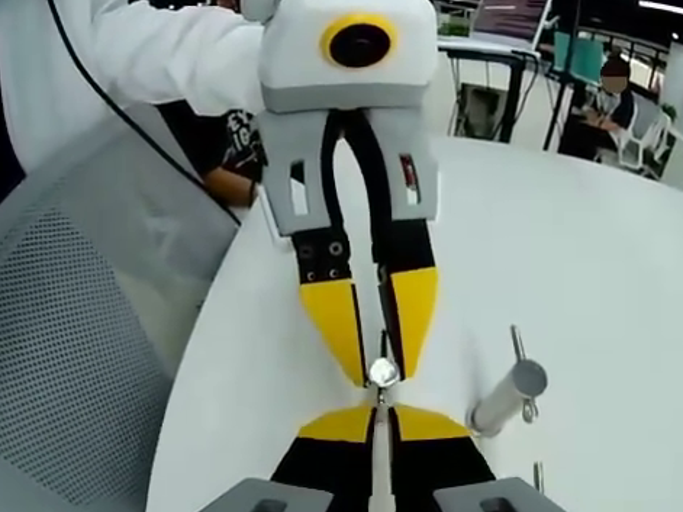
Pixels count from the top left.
What's the length of the vector from the point at (379, 131) to the point at (386, 186)?
Options: 0.7 inches | 0.4 inches | 1.1 inches | 0.2 inches
Answer: 1.1 inches
Quick one: depth of the point at (253, 302)?
Options: 4.2 inches | 9.2 inches | 13.7 inches | 6.2 inches
Answer: 9.2 inches
How much larger is the depth of the point at (238, 183) than that of the point at (386, 186)?
Options: 10.6 inches | 20.7 inches
Answer: 20.7 inches
Depth comparison between the point at (379, 131) and the point at (550, 386): which is farther?
Options: the point at (379, 131) | the point at (550, 386)
Answer: the point at (550, 386)
Determine whether the point at (197, 418) is located at a distance greater than 20 inches from the camera.
Options: Yes | No
Answer: No
